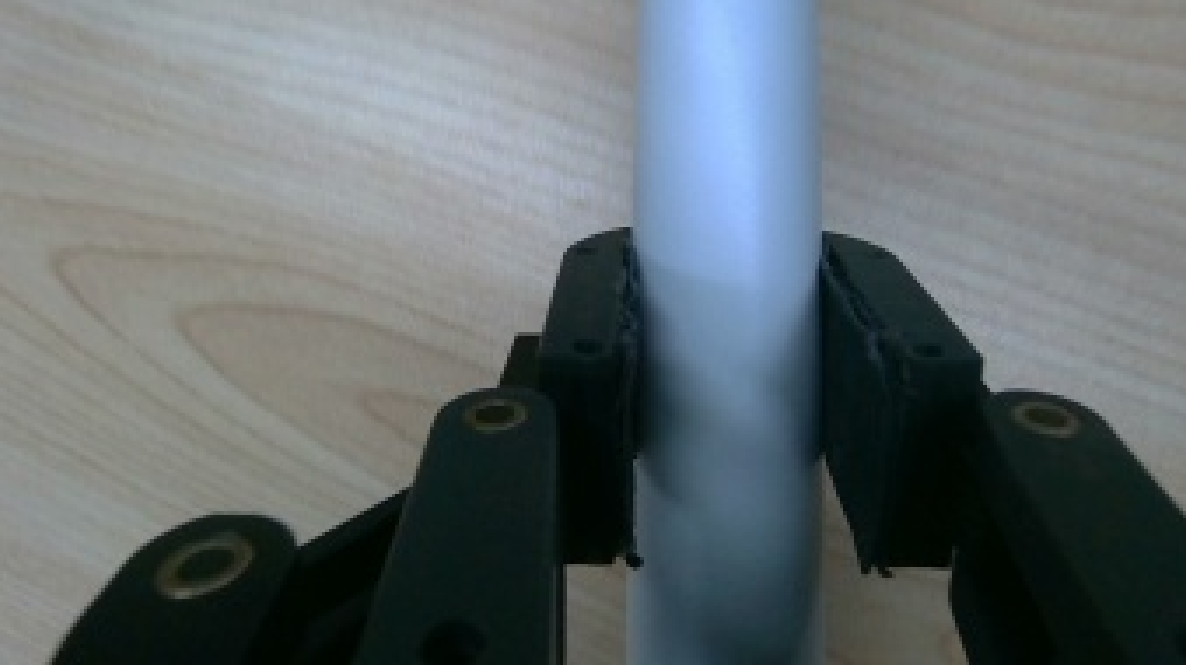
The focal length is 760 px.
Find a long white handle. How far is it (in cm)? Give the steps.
Location: (722, 607)
Edges: (638, 244), (816, 244)
Size in the image = 816 - 638 = 178 px
Physical size ≈ 2.1 cm
Depth = focal length * physical size / size in the image = 760 * 2.1 / 178 = 9.0 cm
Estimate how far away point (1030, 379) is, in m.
0.14
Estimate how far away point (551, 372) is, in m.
0.07
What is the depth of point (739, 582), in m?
0.09
